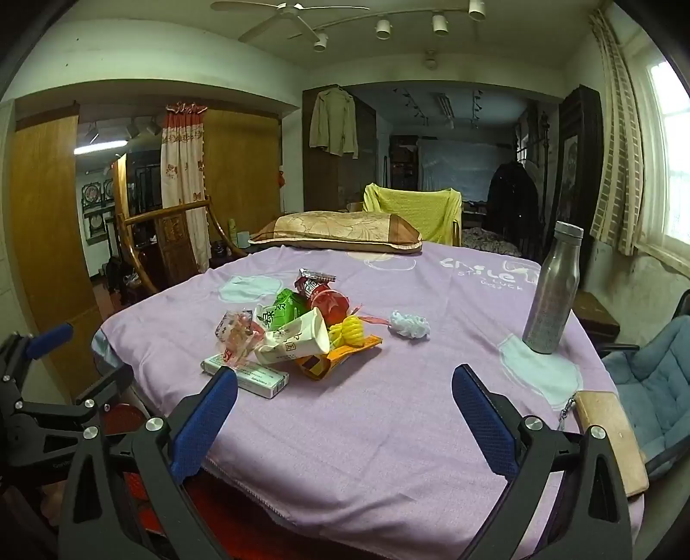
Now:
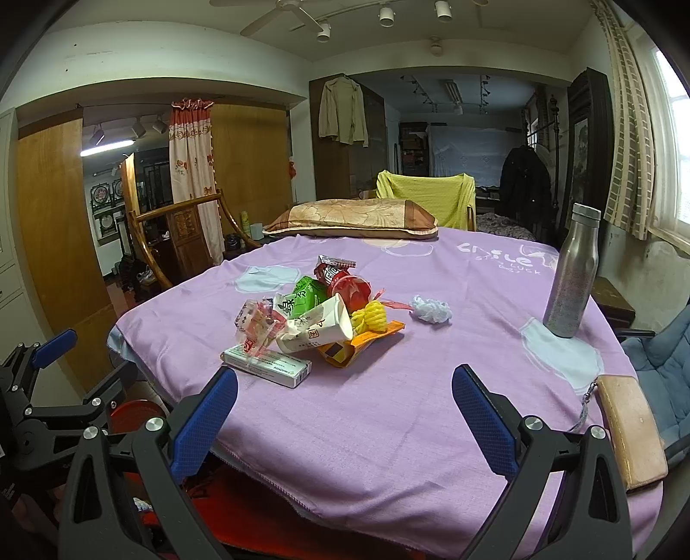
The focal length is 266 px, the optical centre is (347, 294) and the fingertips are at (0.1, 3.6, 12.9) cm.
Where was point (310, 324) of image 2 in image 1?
[288, 337]
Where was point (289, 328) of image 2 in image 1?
[267, 340]
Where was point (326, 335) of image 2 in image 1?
[302, 349]
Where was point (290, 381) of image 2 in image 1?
[267, 391]
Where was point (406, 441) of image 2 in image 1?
[378, 454]
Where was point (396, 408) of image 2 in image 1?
[371, 421]
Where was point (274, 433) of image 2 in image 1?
[251, 442]
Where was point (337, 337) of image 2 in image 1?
[313, 351]
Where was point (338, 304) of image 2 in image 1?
[315, 318]
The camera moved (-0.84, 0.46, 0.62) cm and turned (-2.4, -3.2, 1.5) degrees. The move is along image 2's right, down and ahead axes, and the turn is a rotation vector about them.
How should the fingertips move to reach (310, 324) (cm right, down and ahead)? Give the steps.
In image 1: (288, 337)
Lens distortion: small
Without the rotation = (288, 337) rotated by (2.4, 3.2, -1.5) degrees = (305, 327)
Parallax in x = 305 - 310 = -5 px, too small to triangulate
Depth by eye ≈ 31.6 cm
Right of the camera = (x - centre x) * depth / focal length = (310 - 347) * 31.6 / 266 = -4.4 cm
Down from the camera = (y - centre y) * depth / focal length = (324 - 294) * 31.6 / 266 = 3.6 cm
From the fingertips = (right, down, depth) - fingertips = (-4.4, 3.6, 31.6) - (0.1, 3.6, 12.9) = (-4.5, 0.0, 18.7) cm
Between the fingers? no
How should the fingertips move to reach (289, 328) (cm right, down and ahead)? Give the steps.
In image 1: (267, 340)
Lens distortion: small
Without the rotation = (267, 340) rotated by (2.4, 3.2, -1.5) degrees = (284, 330)
Parallax in x = 284 - 289 = -5 px, too small to triangulate
Depth by eye ≈ 31.7 cm
Right of the camera ≈ -7.1 cm
Down from the camera ≈ 4.2 cm
From the fingertips = (right, down, depth) - fingertips = (-7.1, 4.2, 31.7) - (0.1, 3.6, 12.9) = (-7.2, 0.6, 18.8) cm
Between the fingers? no
